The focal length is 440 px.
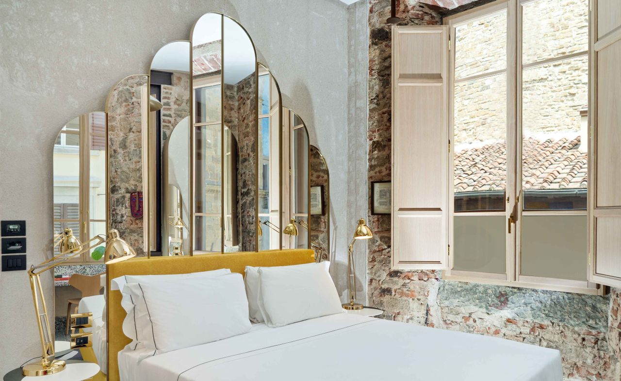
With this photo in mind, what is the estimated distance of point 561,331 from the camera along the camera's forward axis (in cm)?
342

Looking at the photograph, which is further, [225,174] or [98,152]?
[225,174]

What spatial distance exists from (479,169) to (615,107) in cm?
127

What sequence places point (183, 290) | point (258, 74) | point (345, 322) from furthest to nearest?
point (258, 74) → point (345, 322) → point (183, 290)

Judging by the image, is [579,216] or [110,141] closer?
[110,141]

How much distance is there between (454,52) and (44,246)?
3.62 meters

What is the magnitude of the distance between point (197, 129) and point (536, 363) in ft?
8.21

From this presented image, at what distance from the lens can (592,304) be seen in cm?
327

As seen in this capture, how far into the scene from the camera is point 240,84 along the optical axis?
344cm

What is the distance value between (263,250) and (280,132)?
999mm

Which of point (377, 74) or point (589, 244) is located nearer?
point (589, 244)

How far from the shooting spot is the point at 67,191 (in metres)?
2.53

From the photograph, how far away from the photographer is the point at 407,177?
405 cm

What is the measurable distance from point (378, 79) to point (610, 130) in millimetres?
2090

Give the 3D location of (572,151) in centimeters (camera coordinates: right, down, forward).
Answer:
(203, -30, 343)

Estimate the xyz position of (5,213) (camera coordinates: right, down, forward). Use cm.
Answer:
(-163, 12, 237)

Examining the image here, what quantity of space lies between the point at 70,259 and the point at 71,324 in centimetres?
38

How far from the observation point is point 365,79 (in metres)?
4.43

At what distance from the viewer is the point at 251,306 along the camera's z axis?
3078 millimetres

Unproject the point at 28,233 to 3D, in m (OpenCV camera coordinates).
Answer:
(-1.54, 0.23, 2.43)

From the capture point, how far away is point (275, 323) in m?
2.93

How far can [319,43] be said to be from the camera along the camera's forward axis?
13.8 feet

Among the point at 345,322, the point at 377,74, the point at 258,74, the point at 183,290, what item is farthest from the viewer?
the point at 377,74
